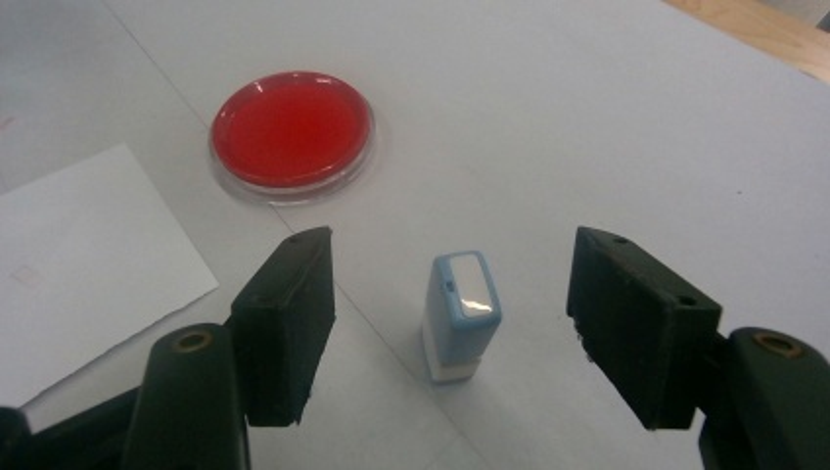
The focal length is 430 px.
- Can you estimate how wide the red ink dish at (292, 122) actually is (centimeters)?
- Approx. 7.5cm
